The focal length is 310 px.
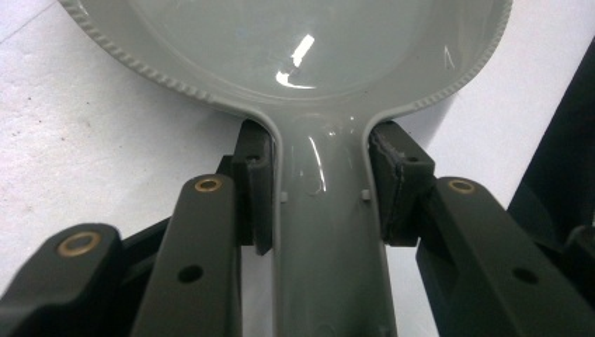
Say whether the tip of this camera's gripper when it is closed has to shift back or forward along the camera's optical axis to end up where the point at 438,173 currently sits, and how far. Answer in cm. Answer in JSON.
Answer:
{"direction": "forward", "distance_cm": 2.5}

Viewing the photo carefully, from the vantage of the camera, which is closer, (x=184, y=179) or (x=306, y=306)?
(x=306, y=306)

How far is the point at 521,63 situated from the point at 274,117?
140 millimetres

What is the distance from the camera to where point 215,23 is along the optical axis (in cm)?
11.6

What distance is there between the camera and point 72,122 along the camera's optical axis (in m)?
0.11

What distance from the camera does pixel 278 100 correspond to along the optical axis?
0.11m

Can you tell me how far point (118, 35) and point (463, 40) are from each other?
125 mm

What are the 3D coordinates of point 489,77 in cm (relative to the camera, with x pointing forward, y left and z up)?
(14.9, -9.4, 4.5)

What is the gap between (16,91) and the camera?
0.11 meters

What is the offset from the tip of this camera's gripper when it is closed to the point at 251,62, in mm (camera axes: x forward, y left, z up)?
(9, 22, 36)

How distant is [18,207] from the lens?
3.98 inches

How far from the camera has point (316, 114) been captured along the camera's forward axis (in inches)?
4.00

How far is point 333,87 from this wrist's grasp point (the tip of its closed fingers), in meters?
0.03

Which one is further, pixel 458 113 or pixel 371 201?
pixel 458 113

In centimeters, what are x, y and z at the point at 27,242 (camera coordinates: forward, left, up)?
(10.0, 8.9, -2.4)

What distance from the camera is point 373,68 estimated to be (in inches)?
4.98

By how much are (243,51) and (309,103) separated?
33 mm

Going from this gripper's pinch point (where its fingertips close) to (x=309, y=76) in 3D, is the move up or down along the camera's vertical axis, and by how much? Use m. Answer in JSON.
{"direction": "up", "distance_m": 0.032}

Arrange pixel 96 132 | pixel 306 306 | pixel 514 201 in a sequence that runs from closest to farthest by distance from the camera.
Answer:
pixel 306 306, pixel 96 132, pixel 514 201

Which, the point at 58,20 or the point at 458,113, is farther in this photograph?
the point at 458,113

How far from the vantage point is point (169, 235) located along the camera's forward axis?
6.0 cm

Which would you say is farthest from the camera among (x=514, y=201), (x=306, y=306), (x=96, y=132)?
(x=514, y=201)

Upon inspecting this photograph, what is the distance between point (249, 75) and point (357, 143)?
0.165 ft

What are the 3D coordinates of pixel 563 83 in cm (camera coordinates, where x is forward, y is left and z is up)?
(15.9, -14.0, 4.5)

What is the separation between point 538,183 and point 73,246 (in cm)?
18.0

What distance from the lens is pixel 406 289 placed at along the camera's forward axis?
0.12m

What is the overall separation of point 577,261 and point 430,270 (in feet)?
0.09
